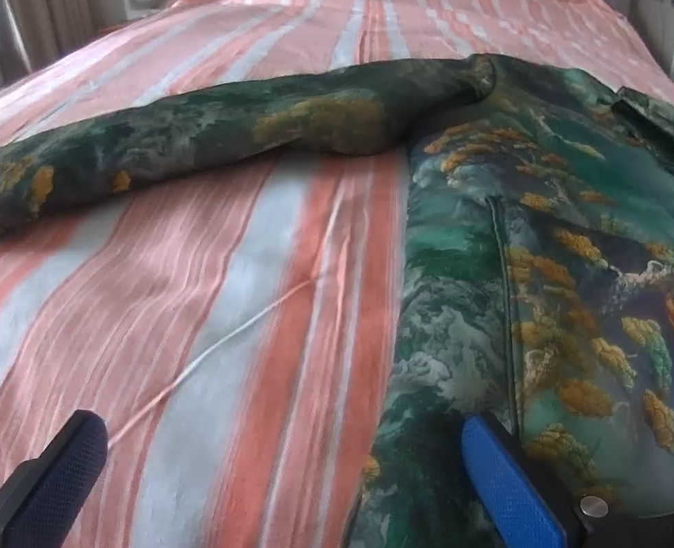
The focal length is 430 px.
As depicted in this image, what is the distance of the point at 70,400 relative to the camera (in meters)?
0.140

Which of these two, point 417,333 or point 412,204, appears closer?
point 417,333

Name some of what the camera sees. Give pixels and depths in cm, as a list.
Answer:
- bed [147, 320]: 17.3 cm

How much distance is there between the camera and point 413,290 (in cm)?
15.8

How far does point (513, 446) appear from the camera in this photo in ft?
0.291

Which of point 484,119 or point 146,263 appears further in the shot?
point 484,119

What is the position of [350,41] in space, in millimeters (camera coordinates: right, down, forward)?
(30, -365, 602)

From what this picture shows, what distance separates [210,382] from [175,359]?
19 mm

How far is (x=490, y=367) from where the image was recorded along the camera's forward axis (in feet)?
0.420

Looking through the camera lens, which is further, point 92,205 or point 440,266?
point 92,205

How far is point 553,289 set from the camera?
0.154m

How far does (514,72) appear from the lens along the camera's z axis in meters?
0.395

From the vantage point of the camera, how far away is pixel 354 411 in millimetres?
145

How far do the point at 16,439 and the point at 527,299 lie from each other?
0.680 ft

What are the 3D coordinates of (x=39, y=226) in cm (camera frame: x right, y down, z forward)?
(-19.0, -3.4, 22.5)

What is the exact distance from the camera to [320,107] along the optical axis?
0.257 metres

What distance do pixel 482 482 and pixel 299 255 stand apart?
140 mm

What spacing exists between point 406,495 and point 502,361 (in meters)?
0.057
